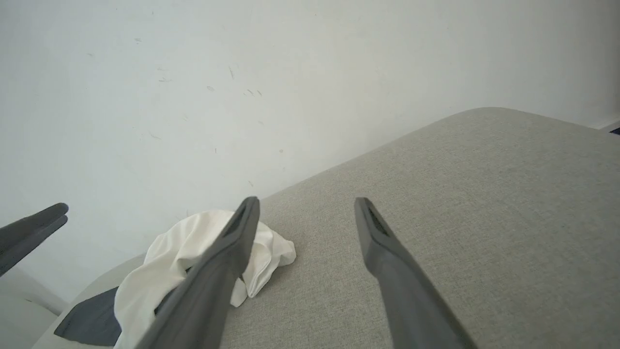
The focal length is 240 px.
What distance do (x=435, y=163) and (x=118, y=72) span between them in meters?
0.681

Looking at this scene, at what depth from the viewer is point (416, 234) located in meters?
0.246

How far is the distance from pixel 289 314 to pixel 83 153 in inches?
28.60

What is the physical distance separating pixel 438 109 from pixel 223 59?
51.9 cm

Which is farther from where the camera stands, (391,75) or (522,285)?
(391,75)

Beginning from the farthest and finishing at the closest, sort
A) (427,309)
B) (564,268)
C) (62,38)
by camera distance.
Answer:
(62,38) → (564,268) → (427,309)

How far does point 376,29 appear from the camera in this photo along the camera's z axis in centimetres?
50.0

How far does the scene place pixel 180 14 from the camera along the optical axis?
48.2 cm

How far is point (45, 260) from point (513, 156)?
4.387 feet

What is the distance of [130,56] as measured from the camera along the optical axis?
51.6cm

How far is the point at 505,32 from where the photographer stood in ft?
1.657

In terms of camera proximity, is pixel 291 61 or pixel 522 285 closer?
pixel 522 285

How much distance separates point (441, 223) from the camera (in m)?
0.245

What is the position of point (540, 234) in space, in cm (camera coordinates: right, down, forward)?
(19.8, 5.2, 19.4)

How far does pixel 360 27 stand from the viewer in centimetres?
49.8

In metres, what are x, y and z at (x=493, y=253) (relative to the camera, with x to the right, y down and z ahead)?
(0.159, 0.068, 0.199)

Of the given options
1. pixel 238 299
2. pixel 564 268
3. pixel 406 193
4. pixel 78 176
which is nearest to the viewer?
pixel 564 268

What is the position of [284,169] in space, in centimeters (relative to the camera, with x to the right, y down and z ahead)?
(-6.4, -1.0, 64.9)

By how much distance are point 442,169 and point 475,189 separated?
0.197 ft

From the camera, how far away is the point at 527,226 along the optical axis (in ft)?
0.671

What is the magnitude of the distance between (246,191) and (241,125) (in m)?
0.191

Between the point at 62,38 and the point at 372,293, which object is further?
the point at 62,38

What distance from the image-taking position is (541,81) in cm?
55.4
